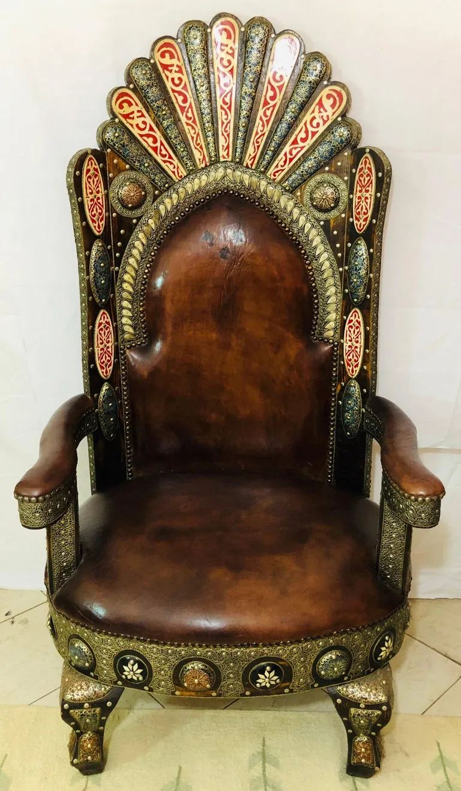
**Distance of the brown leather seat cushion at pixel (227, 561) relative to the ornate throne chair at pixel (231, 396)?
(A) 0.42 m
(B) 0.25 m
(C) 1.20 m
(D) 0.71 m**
(A)

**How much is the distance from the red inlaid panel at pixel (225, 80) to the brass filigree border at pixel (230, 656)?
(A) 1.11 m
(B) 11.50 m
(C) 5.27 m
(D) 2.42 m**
(A)

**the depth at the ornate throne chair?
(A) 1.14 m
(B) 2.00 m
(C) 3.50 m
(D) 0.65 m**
(B)

